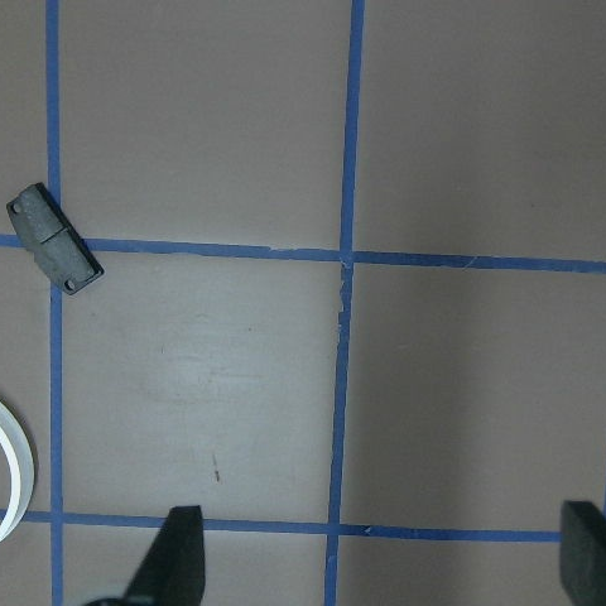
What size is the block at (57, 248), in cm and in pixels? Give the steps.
True size: about 8.9 cm
Edges: (18, 194), (85, 286)
Size in the image = sqrt((85 - 18)^2 + (286 - 194)^2) = 114 px
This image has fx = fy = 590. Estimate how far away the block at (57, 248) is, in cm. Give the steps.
Distance from the camera = focal length * true size / size in the image = 590 * 8.9 / 114 = 46.1 cm
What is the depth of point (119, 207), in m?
0.479
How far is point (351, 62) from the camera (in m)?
0.466
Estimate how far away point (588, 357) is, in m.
0.497
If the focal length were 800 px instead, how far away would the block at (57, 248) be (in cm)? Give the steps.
Distance from the camera = focal length * true size / size in the image = 800 * 8.9 / 114 = 62.5 cm
